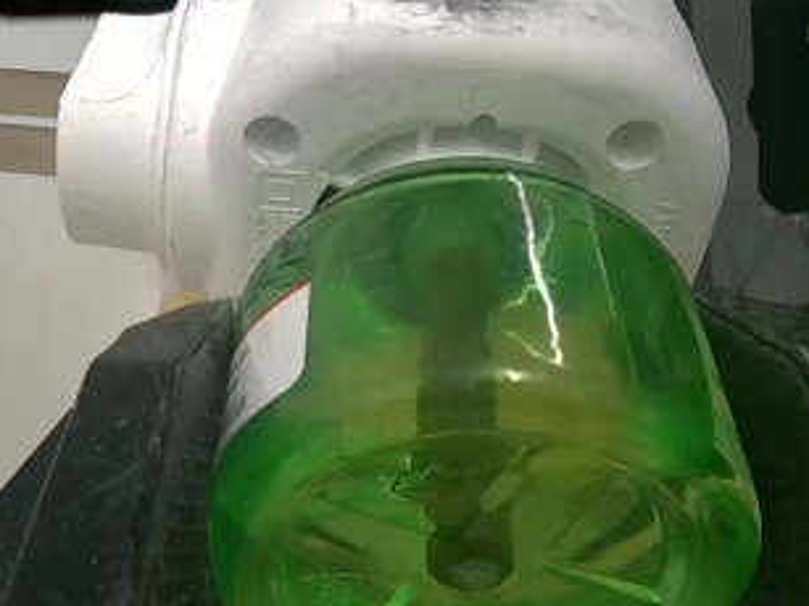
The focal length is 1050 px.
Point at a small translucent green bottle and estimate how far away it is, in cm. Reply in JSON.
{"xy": [483, 499], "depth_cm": 7.4}
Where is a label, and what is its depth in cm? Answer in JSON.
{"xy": [264, 367], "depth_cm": 8.0}
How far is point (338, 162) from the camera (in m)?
0.098
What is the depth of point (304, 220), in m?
0.093
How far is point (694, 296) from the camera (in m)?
0.091
